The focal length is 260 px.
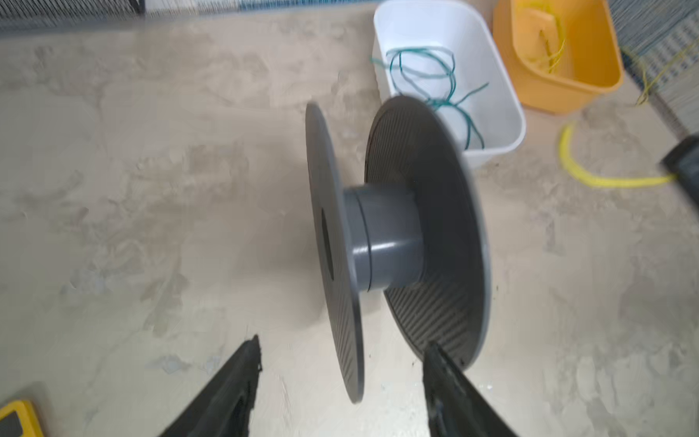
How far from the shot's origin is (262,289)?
28.8cm

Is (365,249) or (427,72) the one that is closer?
(365,249)

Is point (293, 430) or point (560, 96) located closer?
point (293, 430)

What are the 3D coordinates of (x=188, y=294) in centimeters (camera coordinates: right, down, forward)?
(-17.2, 7.6, 27.6)

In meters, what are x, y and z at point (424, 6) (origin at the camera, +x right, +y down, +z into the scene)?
(0.110, -0.293, 0.378)

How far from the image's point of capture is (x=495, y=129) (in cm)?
36.0

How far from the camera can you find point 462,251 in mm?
130

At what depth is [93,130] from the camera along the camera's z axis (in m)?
0.317

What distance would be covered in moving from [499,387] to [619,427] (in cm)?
13.3

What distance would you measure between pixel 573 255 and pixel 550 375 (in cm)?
14.5

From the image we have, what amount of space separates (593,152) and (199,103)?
23.18 inches

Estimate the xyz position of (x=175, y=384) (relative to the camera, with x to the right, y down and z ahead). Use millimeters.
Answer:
(-168, 149, 252)

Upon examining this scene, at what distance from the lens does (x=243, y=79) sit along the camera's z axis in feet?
1.212

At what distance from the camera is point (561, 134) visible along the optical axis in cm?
41.4

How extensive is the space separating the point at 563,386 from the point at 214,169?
1.527 feet

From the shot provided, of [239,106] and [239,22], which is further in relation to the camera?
[239,22]

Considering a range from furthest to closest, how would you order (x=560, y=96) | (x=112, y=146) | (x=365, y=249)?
(x=560, y=96), (x=112, y=146), (x=365, y=249)

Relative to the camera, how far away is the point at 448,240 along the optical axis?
140mm

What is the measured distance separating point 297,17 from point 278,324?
442 millimetres

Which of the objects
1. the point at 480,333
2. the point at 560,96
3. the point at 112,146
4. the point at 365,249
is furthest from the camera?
the point at 560,96

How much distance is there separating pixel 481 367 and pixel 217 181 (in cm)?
36.5

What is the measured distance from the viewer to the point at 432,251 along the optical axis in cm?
15.5

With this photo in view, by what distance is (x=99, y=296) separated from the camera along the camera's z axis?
0.264 meters
